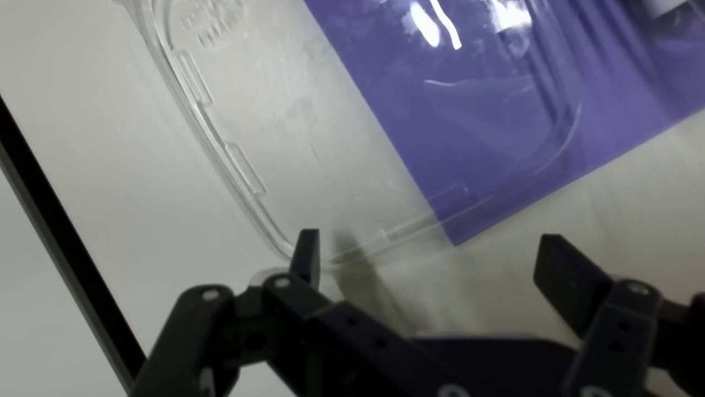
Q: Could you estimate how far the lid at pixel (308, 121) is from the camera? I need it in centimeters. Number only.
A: 18.3
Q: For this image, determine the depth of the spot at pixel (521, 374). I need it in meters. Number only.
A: 0.085
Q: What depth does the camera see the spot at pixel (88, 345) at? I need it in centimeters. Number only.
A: 20.5
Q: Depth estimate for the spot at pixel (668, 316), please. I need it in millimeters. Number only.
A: 111
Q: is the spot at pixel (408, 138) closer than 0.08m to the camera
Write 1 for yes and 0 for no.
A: 0
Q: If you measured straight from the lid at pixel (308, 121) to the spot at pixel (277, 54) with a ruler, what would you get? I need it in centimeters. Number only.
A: 3.3
